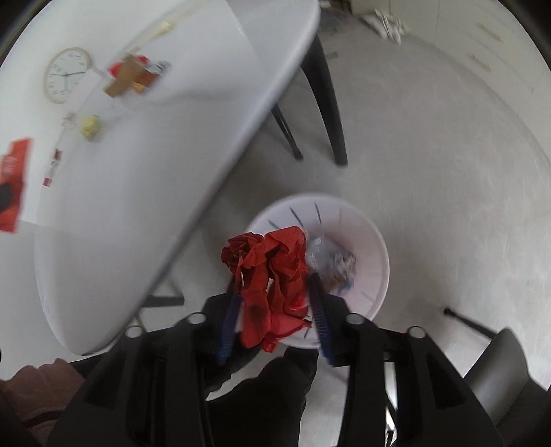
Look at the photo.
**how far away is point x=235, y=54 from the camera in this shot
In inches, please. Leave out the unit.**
6.7

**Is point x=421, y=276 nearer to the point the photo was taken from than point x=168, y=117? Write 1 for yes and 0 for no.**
0

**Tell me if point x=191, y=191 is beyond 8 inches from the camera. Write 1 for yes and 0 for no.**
0

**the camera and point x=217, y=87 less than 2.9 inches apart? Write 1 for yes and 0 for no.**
0

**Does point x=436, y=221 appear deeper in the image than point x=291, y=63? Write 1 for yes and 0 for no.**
1

